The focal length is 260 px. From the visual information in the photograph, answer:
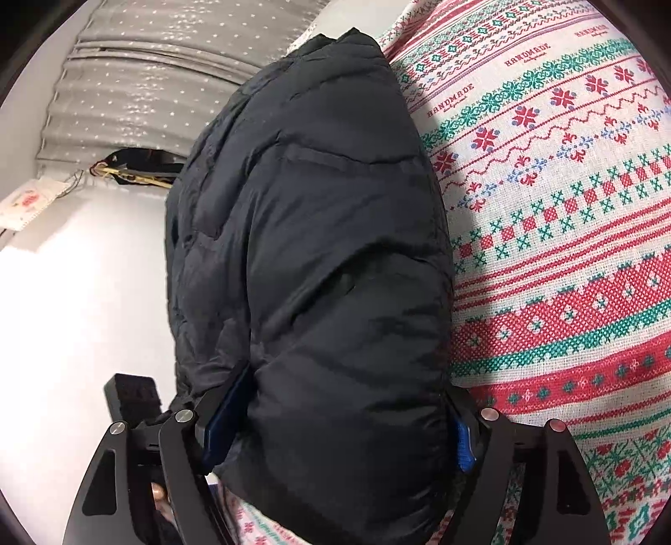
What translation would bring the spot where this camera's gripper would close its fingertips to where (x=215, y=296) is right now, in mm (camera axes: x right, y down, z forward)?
(-72, -36, 10)

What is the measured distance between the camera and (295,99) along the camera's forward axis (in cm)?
11.5

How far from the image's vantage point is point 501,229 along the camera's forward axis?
0.341 feet

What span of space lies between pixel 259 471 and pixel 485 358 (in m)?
0.115

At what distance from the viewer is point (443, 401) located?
3.35 inches

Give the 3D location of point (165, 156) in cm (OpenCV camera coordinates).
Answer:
(-141.3, -114.4, 155.8)

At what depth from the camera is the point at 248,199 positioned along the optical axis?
4.63 inches

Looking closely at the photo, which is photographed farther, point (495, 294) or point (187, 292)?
point (187, 292)

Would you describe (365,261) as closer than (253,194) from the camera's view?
Yes

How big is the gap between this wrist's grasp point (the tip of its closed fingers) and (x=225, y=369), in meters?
0.072

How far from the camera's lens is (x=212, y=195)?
0.461 feet

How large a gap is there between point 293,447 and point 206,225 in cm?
13.5

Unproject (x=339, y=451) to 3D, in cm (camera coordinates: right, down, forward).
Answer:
(0.0, 5.4, 8.0)

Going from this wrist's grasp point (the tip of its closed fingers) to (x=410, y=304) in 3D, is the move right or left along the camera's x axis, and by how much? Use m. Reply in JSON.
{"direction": "right", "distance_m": 0.024}

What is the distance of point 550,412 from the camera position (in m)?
0.072

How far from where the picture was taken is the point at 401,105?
11.4 centimetres

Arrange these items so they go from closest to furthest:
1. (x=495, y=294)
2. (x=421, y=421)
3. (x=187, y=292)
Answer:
1. (x=421, y=421)
2. (x=495, y=294)
3. (x=187, y=292)

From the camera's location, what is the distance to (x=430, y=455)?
79 millimetres

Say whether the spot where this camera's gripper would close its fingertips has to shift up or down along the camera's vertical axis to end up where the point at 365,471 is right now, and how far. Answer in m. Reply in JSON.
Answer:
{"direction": "down", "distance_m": 0.024}

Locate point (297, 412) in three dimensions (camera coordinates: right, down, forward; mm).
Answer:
(-16, 43, 90)

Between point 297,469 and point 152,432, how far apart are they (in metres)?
0.057

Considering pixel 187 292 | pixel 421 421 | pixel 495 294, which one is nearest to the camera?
pixel 421 421

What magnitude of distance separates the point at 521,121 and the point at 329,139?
0.350ft

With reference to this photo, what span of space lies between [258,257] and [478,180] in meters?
0.119

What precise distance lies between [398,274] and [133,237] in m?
2.245

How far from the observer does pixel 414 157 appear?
10.0 cm
